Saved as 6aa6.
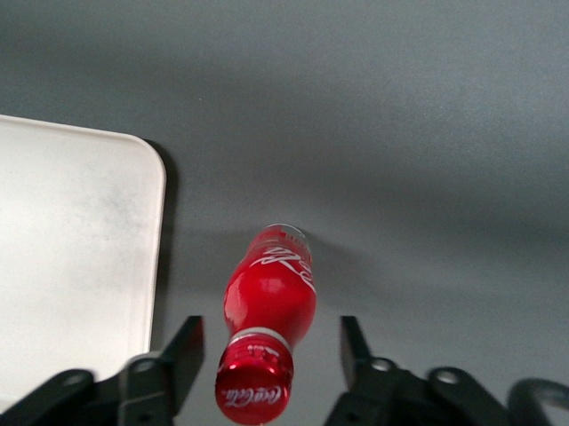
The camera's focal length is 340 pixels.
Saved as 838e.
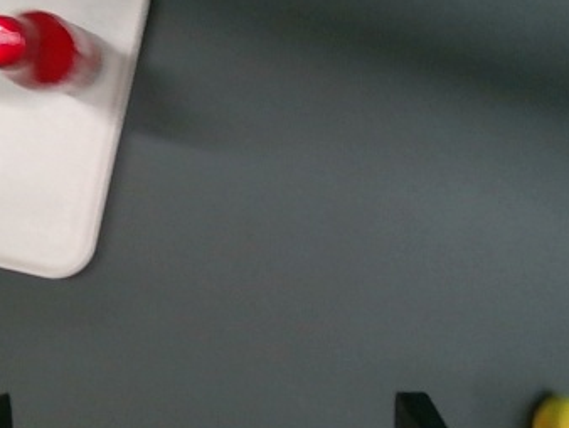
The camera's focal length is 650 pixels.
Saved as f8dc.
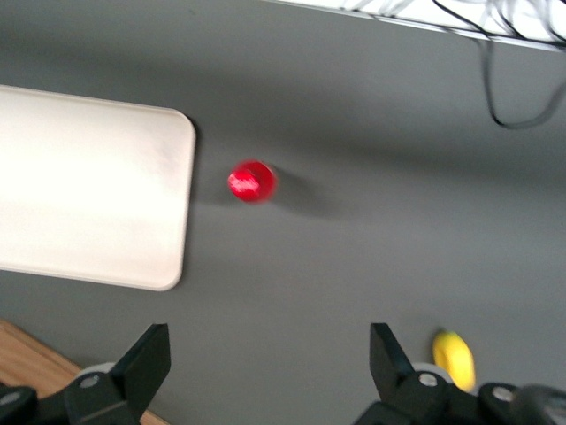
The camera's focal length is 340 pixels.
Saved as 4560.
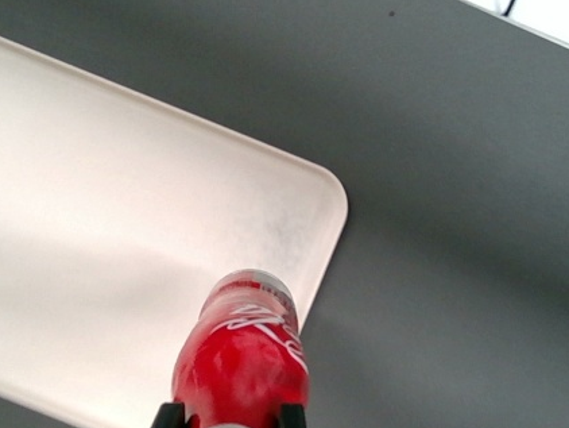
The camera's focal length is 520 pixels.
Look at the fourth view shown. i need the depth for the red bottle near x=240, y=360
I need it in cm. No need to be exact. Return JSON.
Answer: {"value_cm": 16}
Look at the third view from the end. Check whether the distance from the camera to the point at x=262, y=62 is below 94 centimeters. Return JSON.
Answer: {"value": true}
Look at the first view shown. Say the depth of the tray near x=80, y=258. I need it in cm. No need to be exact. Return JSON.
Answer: {"value_cm": 30}
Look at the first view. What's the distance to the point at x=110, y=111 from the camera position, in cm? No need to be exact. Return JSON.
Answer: {"value_cm": 28}
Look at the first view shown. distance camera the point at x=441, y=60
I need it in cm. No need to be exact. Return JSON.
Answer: {"value_cm": 28}
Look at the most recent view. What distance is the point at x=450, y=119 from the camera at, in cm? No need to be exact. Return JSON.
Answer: {"value_cm": 44}
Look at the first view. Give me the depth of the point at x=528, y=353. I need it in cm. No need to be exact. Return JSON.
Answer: {"value_cm": 31}
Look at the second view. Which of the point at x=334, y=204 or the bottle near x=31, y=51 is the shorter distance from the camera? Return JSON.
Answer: {"value": "bottle near x=31, y=51"}
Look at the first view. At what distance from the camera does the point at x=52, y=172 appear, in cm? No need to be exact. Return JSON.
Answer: {"value_cm": 29}
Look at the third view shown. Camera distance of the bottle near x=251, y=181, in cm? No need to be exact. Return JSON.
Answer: {"value_cm": 33}
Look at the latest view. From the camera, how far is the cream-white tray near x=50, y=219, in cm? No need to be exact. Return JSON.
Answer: {"value_cm": 42}
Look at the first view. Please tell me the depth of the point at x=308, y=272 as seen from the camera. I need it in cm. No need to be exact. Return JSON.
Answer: {"value_cm": 19}
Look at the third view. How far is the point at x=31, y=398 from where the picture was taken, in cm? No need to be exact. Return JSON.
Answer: {"value_cm": 10}
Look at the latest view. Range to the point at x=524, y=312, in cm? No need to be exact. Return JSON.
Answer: {"value_cm": 44}
